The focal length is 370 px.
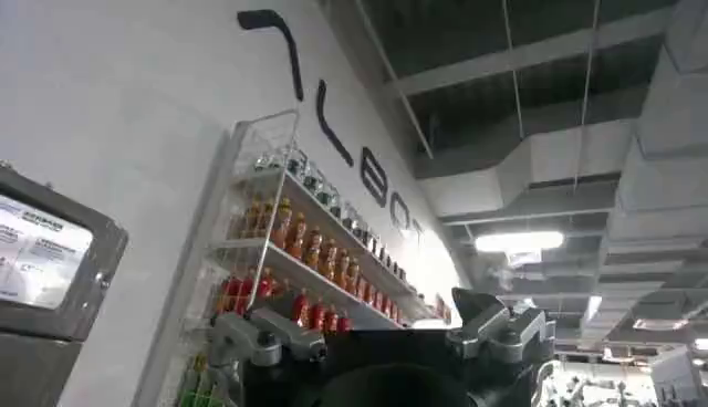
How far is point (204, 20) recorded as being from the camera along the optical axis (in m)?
0.312

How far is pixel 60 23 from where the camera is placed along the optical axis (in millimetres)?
215

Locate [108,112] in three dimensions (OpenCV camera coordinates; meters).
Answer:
(-0.161, -0.063, 0.234)

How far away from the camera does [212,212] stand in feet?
0.979

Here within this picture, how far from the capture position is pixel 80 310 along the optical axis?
98 millimetres

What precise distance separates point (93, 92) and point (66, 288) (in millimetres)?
184

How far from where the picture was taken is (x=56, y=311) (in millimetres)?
93

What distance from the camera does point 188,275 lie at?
0.277 m

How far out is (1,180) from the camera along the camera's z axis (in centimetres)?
8.6

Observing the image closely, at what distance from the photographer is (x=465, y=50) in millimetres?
577

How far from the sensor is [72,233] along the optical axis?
99mm

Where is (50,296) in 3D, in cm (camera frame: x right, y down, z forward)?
(-7.9, 2.2, 9.2)

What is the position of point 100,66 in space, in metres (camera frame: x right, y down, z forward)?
(-0.165, -0.092, 0.232)
